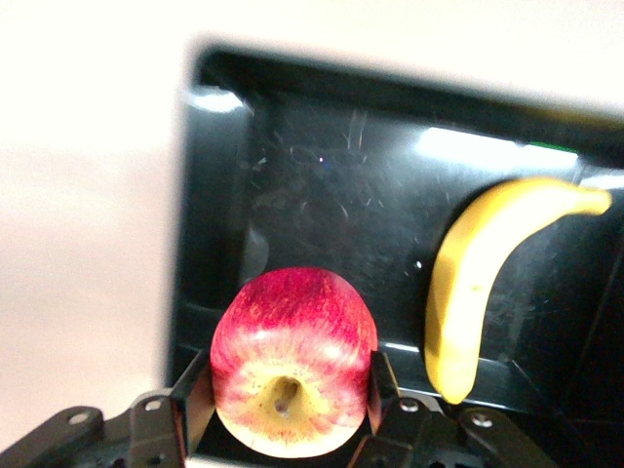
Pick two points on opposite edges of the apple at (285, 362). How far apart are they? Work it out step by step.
Actual size: about 5.9 cm
Opposite edges: (211, 362), (370, 362)
Size in the image = 370 - 211 = 159 px
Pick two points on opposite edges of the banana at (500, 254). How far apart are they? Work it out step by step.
Actual size: about 15.4 cm
Opposite edges: (425, 355), (557, 180)
Size in the image = sqrt((557 - 425)^2 + (355 - 180)^2) = 219 px
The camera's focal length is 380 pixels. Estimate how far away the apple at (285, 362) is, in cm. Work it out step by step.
Depth = focal length * actual size / size in the image = 380 * 5.9 / 159 = 14.1 cm
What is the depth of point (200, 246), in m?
0.242
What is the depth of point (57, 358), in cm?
33.4
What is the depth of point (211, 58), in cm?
20.1
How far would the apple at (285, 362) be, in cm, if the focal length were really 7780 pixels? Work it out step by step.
Depth = focal length * actual size / size in the image = 7780 * 5.9 / 159 = 288.7 cm
